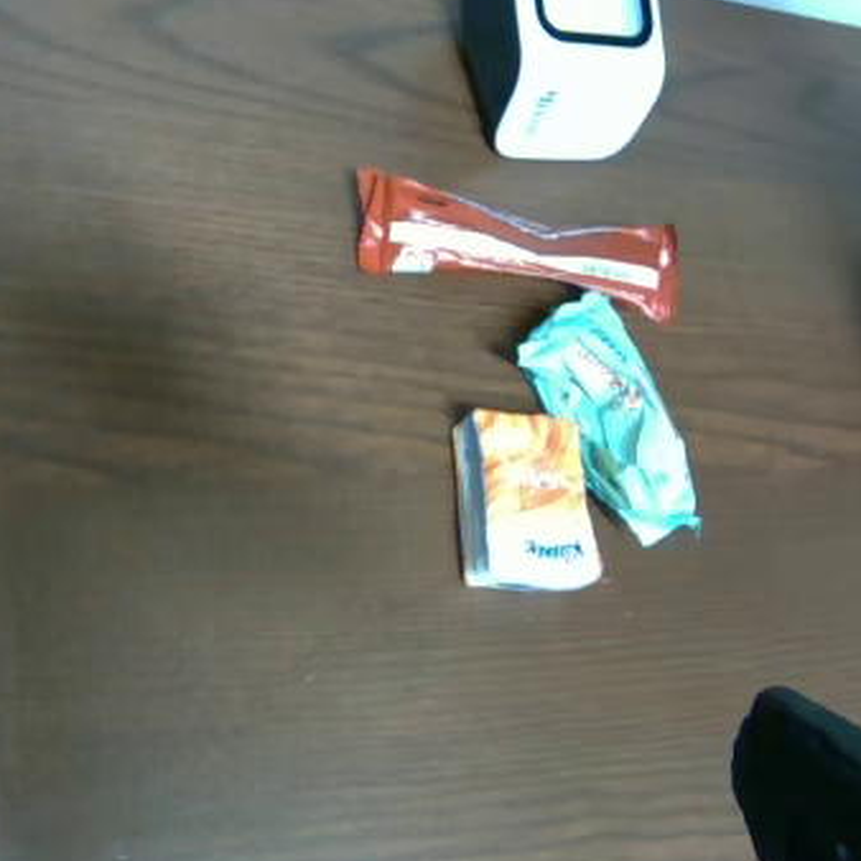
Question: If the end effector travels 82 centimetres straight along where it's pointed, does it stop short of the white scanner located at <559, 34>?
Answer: No.

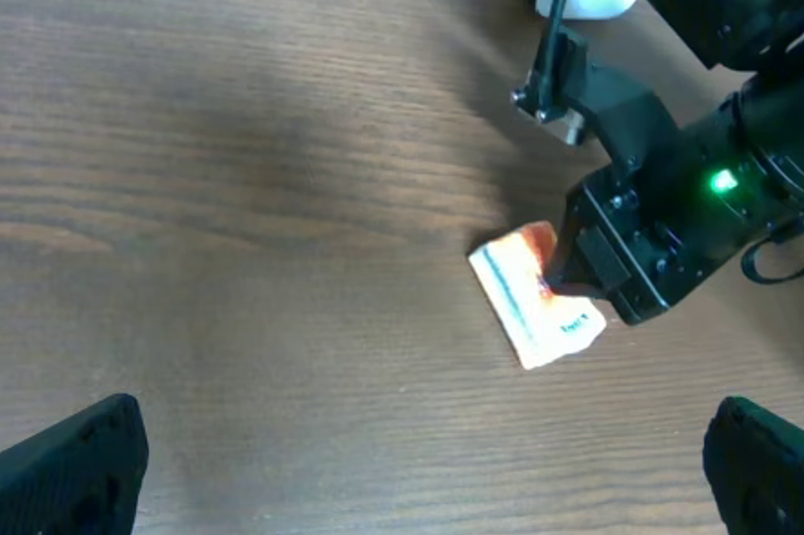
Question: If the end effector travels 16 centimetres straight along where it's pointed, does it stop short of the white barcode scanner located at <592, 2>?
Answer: Yes.

